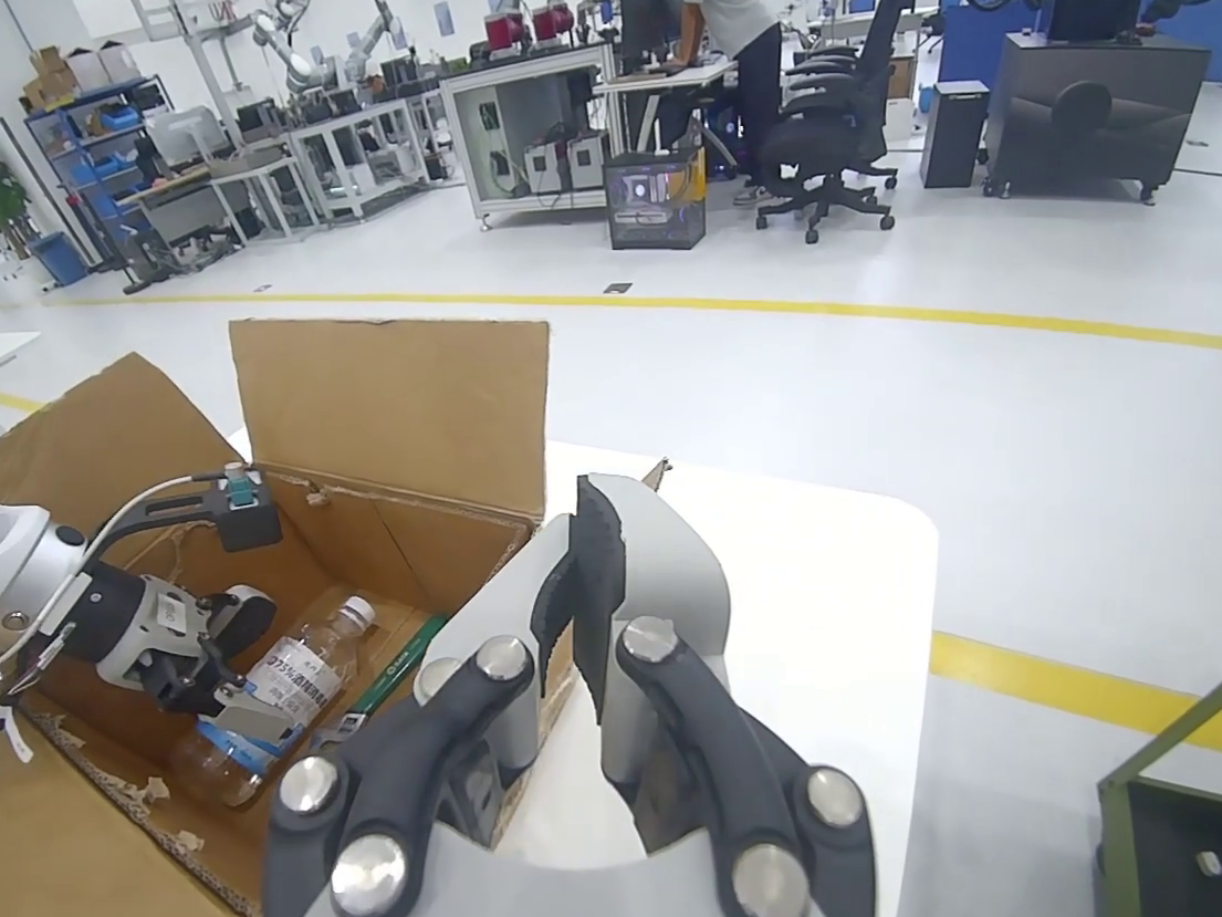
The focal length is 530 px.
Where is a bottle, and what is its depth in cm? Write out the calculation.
Location: (305, 670)
Edge pixels: (252, 670), (311, 724)
Span in the image = √((311 − 252)² + (724 − 670)²) = 80 px
Physical span ≈ 6.1 cm
Depth = focal length × physical span / span in the image = 530 × 6.1 / 80 = 40.4 cm
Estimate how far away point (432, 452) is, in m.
0.358
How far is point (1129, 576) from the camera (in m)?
1.018
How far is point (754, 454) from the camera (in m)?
1.492
